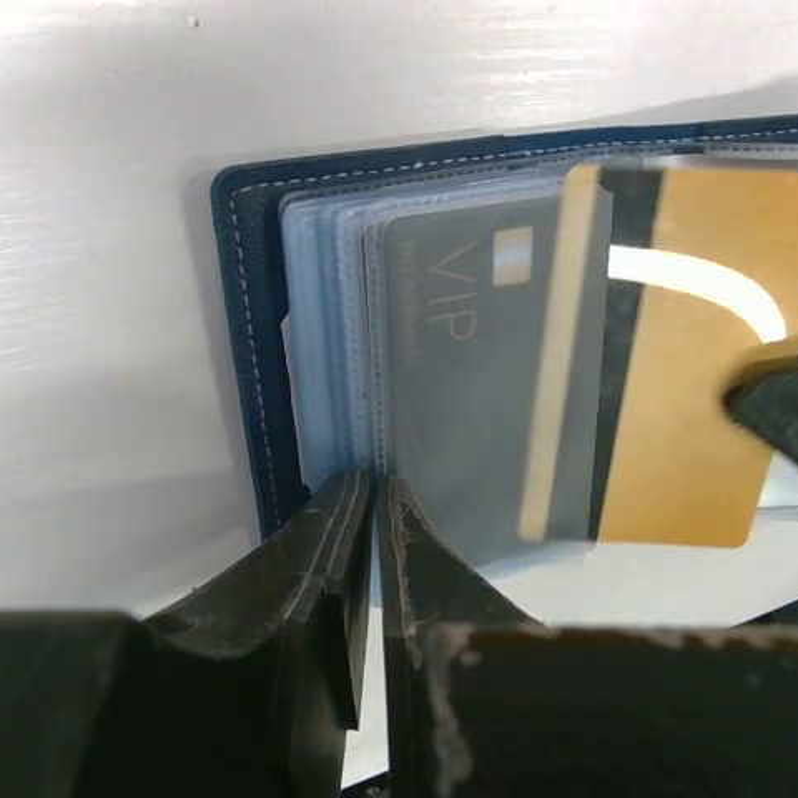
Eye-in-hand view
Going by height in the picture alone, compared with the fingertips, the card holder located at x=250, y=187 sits higher.
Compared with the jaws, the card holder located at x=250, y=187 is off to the left.
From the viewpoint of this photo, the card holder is 12.3 cm away.
